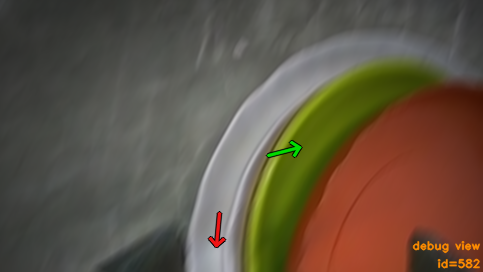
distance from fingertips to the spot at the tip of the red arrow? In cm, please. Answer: The gap between the jaw tips and the spot at the tip of the red arrow is about 10.3 cm.
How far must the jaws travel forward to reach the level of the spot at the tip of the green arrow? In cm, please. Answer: Along where the gripper points, the separation between its tips and the spot at the tip of the green arrow is 7.3 cm.
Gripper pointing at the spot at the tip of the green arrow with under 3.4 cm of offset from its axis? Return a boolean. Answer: False
